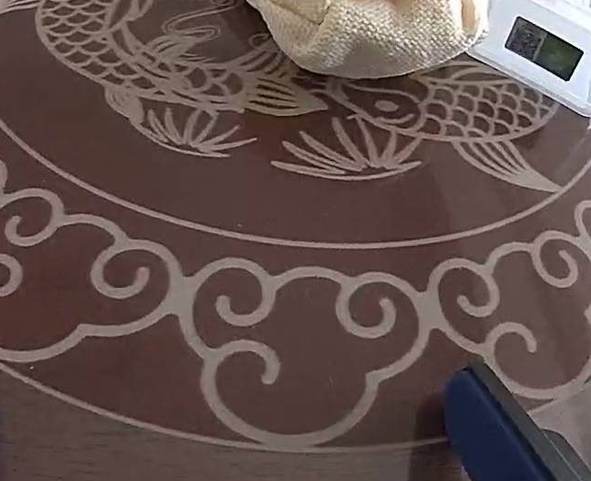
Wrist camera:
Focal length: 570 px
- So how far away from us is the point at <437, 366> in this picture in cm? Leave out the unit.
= 12.8
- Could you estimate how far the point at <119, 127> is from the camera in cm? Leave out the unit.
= 15.4
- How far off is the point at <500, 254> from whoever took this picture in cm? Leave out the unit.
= 14.7
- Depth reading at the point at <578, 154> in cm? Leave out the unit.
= 17.3
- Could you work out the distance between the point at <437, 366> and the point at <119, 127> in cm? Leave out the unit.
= 10.7
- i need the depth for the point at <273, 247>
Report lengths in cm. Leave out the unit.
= 13.9
